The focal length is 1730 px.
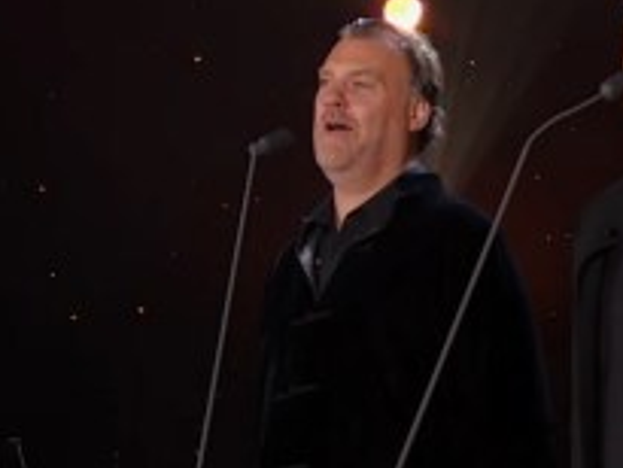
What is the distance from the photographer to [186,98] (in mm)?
5638

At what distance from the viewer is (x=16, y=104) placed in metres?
5.36

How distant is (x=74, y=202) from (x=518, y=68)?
5.16ft

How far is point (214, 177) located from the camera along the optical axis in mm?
5770

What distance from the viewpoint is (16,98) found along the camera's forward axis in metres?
5.36

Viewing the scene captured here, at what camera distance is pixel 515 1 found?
19.4 ft

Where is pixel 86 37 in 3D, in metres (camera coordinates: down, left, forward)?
(-0.60, 0.68, 5.45)

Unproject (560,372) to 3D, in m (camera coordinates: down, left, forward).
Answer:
(0.53, -0.95, 6.56)

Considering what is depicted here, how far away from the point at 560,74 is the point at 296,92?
991 millimetres

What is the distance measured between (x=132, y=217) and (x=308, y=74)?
73 cm

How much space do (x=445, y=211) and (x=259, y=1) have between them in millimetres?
3195

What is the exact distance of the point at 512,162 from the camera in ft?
20.3

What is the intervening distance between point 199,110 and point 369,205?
3.08 metres

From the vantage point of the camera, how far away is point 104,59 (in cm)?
548

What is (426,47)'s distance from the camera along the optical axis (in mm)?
2831

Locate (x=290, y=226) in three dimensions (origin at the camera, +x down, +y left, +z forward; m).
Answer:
(-0.03, 0.07, 5.91)

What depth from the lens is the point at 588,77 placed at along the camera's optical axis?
6128 mm
